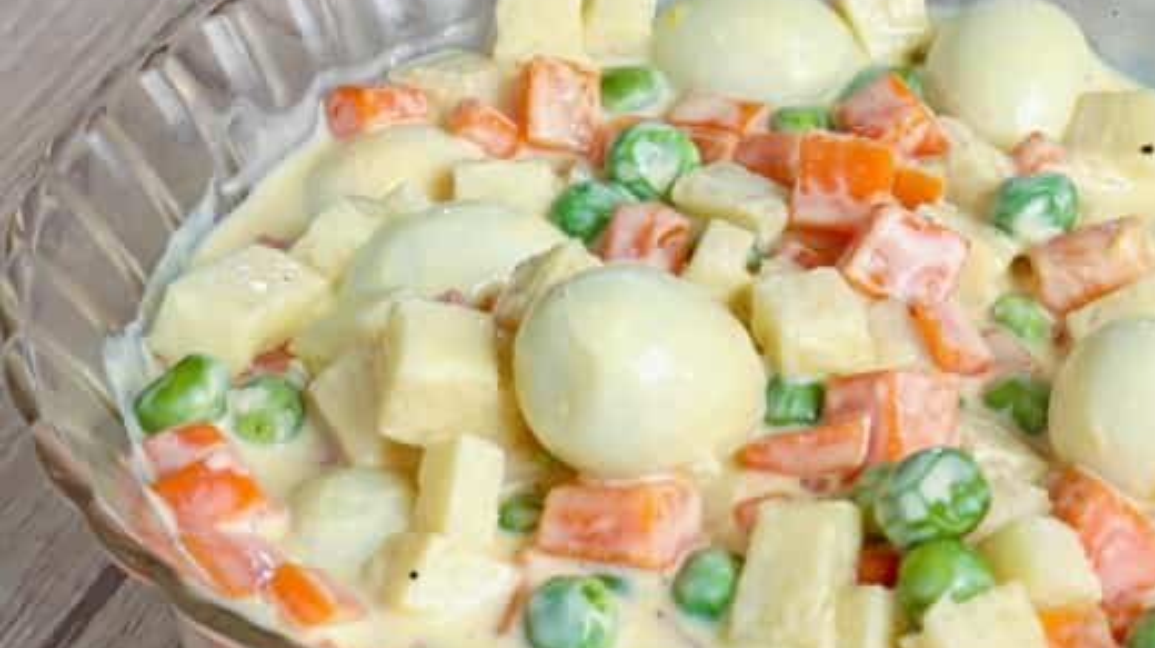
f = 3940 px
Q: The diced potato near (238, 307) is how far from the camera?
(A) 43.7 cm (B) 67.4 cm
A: (A) 43.7 cm
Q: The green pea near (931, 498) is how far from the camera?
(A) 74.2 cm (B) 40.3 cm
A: (B) 40.3 cm
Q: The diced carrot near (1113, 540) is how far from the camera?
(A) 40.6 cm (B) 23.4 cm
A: (A) 40.6 cm
